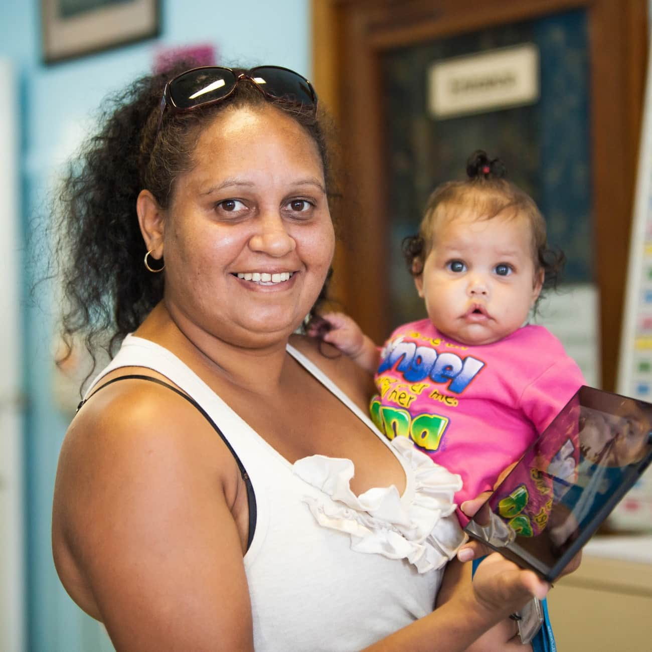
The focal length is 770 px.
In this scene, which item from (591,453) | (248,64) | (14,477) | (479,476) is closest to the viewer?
(591,453)

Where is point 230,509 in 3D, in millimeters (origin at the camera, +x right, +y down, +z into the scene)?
(-115, 222, 927)

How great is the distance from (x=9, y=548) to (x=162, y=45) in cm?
210

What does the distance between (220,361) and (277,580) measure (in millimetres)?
323

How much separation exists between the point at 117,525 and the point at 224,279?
1.17ft

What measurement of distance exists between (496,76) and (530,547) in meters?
1.91

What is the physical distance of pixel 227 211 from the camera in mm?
1025

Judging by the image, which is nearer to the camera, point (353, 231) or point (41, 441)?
point (353, 231)

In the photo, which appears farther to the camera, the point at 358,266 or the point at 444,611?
the point at 358,266

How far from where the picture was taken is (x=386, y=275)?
2.71 m

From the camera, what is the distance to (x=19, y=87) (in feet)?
11.2

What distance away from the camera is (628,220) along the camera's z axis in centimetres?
221

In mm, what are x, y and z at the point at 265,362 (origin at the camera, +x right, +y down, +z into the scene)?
(-93, 56, 1163)

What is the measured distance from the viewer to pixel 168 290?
111 centimetres

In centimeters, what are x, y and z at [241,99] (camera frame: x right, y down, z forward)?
(-12, -31, 106)

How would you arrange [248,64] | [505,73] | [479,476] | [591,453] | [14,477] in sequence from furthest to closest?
1. [14,477]
2. [505,73]
3. [248,64]
4. [479,476]
5. [591,453]

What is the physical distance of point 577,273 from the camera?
2.31 metres

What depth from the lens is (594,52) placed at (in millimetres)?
2252

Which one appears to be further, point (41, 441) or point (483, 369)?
point (41, 441)

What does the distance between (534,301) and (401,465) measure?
39 cm

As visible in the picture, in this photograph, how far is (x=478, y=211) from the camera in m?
1.22

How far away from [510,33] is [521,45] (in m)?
0.06

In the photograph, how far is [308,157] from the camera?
1.08 m
